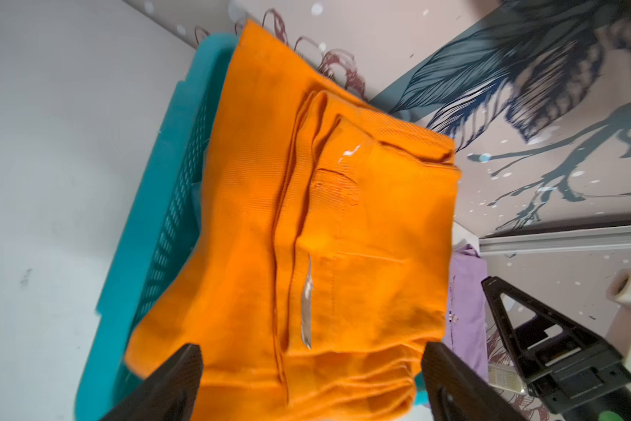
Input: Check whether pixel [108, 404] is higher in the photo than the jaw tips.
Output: no
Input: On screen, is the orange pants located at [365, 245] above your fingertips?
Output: yes
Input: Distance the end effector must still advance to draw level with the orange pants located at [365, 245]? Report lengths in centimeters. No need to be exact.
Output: approx. 13 cm
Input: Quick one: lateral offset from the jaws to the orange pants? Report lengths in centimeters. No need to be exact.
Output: right 5 cm
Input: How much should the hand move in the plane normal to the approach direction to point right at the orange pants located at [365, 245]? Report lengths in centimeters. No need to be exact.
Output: right 5 cm; down 4 cm
